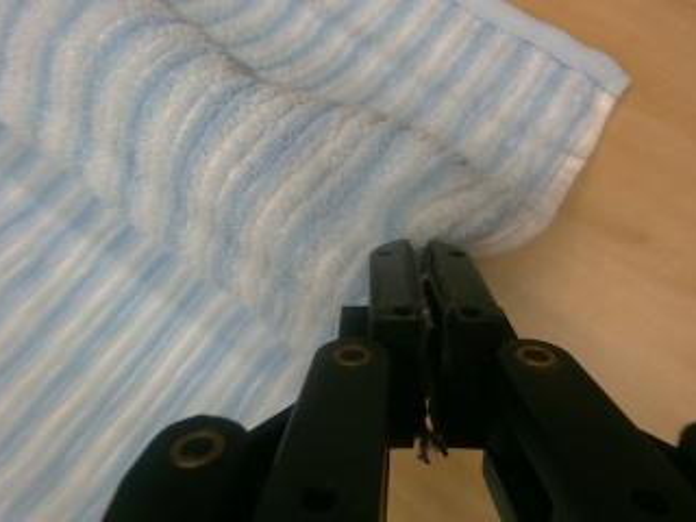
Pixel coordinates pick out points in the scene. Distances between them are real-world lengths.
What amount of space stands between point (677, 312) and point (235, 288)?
16.2 cm

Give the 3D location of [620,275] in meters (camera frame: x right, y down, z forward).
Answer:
(0.103, 0.005, 0.173)

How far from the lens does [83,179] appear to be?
0.177 metres

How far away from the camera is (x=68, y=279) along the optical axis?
7.10 inches

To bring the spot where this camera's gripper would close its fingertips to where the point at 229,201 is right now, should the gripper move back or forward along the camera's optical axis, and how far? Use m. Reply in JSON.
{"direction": "forward", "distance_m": 0.028}

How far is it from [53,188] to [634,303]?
22.5 centimetres

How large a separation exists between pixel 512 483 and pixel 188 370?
132 millimetres

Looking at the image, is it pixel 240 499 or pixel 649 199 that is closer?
pixel 240 499

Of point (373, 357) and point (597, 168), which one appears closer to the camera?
point (373, 357)

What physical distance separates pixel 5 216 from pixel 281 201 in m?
0.127

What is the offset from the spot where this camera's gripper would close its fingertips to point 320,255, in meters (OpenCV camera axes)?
(-0.021, -0.008, 0.021)

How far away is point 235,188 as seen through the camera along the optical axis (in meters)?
0.137

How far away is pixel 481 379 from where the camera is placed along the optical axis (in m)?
0.076

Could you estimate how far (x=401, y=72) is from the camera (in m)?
0.199

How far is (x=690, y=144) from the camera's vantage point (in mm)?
186

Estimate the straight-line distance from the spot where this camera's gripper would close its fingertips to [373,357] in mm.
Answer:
42

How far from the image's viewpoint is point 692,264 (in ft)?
0.568

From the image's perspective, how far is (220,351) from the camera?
17.1cm

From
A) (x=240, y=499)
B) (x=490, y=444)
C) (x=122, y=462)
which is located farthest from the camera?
(x=122, y=462)

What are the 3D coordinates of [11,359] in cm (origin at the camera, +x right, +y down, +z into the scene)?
(-12.0, 3.5, 17.4)

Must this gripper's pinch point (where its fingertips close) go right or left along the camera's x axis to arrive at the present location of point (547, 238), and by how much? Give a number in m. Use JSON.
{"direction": "right", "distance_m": 0.063}

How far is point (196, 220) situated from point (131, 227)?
0.129 ft

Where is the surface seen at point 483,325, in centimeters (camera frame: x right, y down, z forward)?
(2.2, 1.0, 7.5)

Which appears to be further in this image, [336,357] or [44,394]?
[44,394]

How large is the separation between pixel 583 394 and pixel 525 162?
0.461ft

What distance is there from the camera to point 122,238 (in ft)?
0.598

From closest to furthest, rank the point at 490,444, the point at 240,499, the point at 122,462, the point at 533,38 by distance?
the point at 240,499 → the point at 490,444 → the point at 122,462 → the point at 533,38
